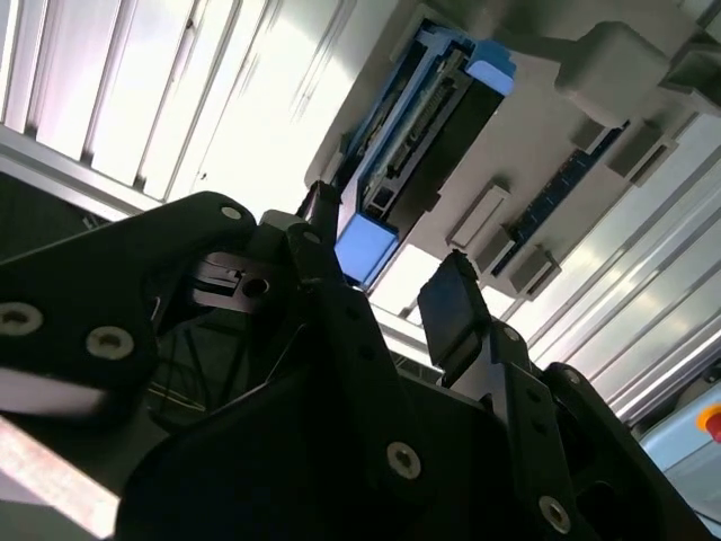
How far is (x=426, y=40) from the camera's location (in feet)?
0.71

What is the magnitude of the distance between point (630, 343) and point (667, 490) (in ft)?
1.24

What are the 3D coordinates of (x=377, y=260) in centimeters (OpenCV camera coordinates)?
(0.8, -0.3, 18.6)

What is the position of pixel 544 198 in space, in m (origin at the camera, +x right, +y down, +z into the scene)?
(0.135, -0.050, 0.323)

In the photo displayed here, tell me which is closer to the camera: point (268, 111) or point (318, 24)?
point (318, 24)

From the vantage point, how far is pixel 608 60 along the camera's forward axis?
0.16m

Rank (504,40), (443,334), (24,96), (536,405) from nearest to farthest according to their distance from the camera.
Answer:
(536,405), (443,334), (504,40), (24,96)

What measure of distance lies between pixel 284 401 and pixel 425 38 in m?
0.20

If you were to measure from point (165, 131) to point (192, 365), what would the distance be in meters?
1.22

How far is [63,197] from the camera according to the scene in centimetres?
34.3

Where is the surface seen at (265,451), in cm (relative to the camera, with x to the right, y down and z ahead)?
(-1.4, 2.7, 6.5)

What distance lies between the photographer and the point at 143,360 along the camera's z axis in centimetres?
6.2

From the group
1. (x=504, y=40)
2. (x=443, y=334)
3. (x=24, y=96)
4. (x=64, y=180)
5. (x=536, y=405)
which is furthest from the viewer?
(x=64, y=180)

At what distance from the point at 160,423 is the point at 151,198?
1.042 feet

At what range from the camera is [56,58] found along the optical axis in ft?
0.97

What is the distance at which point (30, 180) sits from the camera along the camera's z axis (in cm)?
33.5

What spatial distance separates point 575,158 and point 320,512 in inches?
12.35

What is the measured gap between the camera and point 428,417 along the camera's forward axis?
8.3 cm

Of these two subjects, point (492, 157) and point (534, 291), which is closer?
point (492, 157)

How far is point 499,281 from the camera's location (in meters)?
0.37

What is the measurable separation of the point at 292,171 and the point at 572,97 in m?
0.21

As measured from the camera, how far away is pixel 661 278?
0.38 metres

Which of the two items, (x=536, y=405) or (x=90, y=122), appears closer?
(x=536, y=405)
